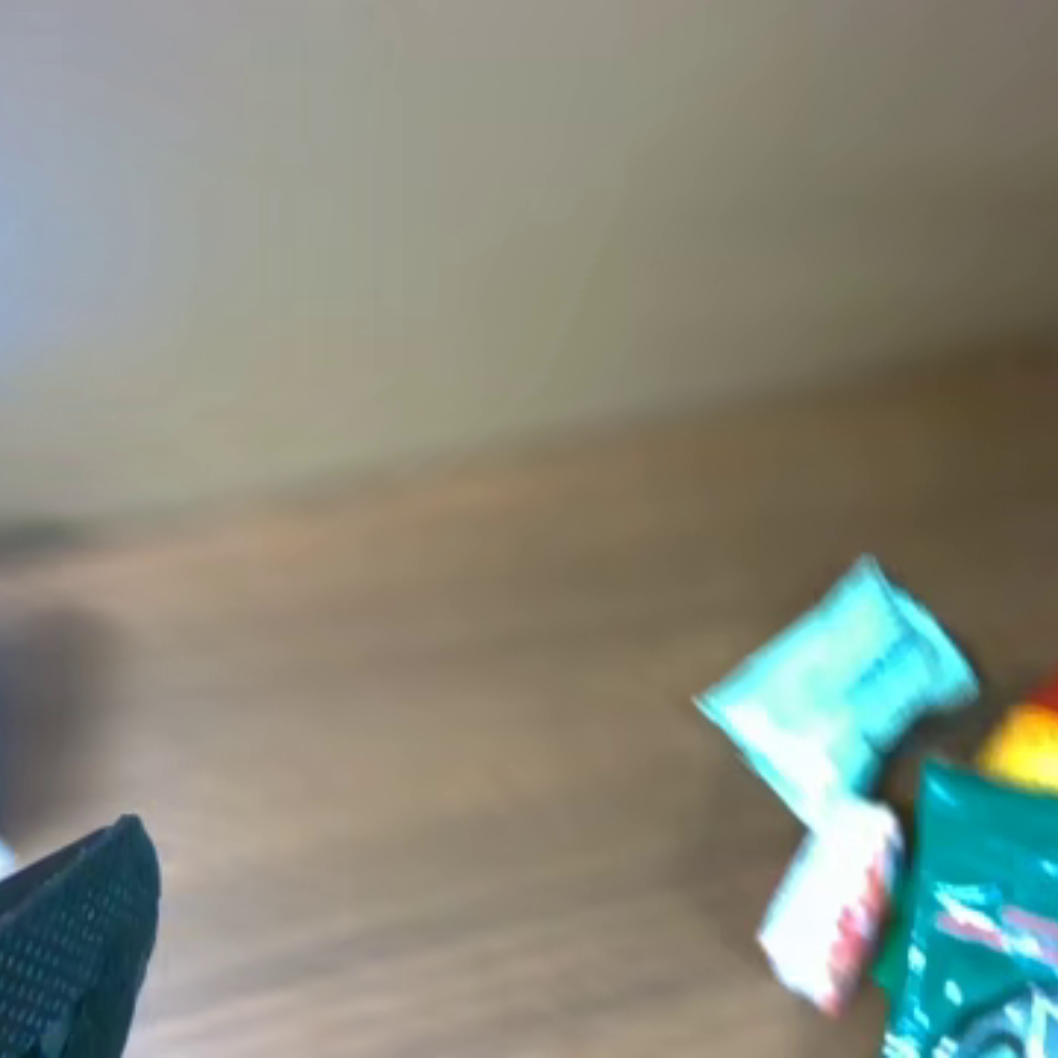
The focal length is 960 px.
The depth of the packet at <824, 695> is 0.458 m.
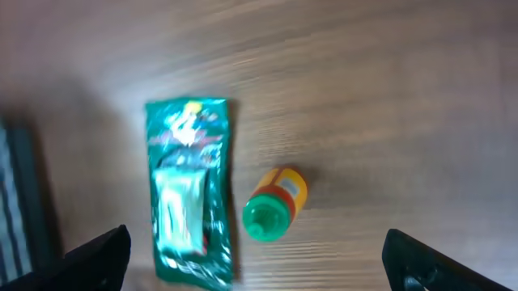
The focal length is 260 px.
The depth of the packet at <188, 128> is 0.378 m.
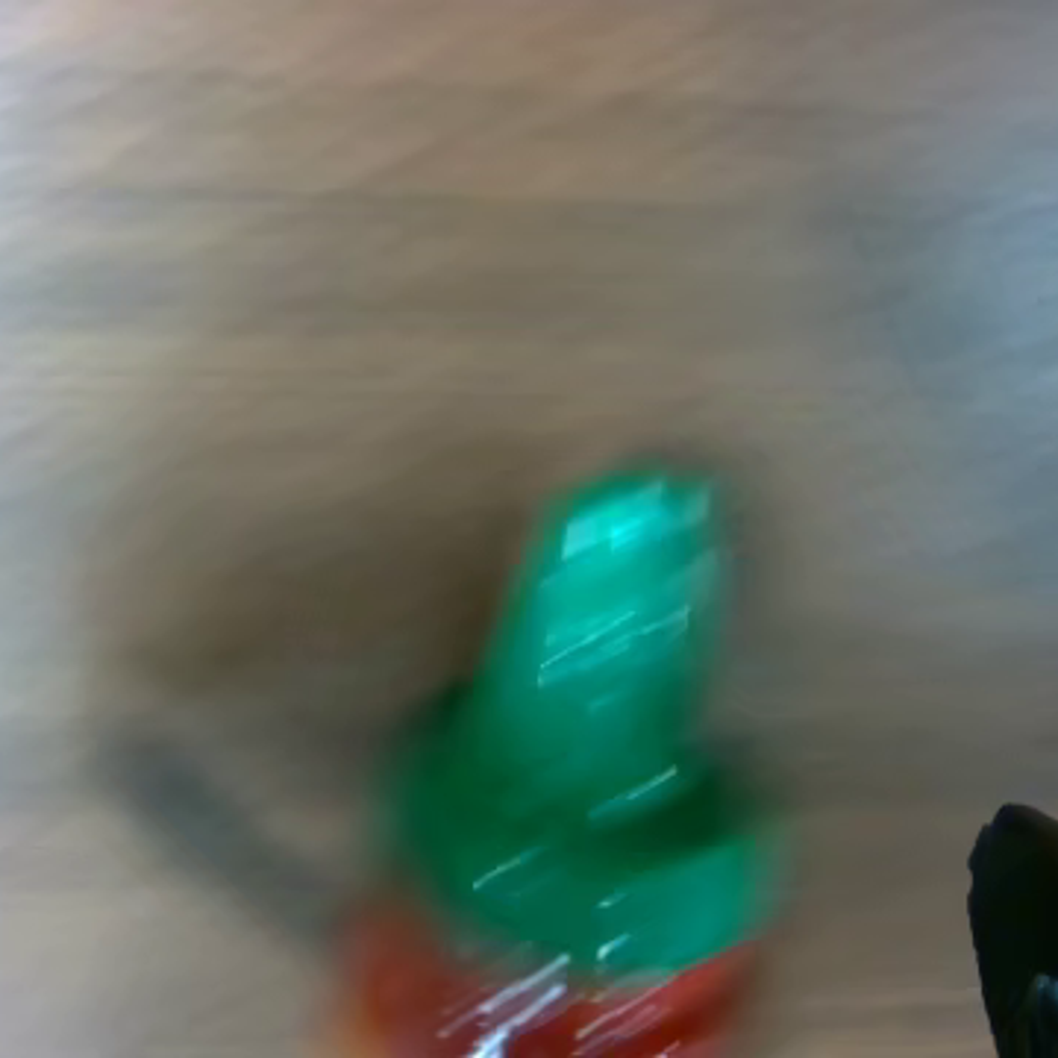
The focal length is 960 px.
The depth of the green lid is 0.109 m.
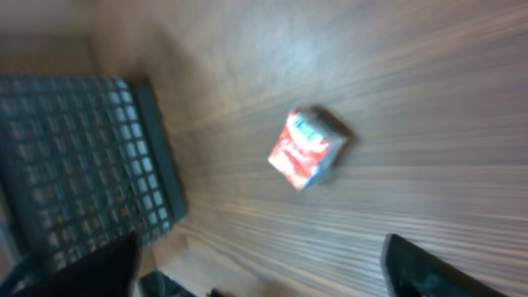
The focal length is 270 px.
The depth of the small red pack is 0.253 m.
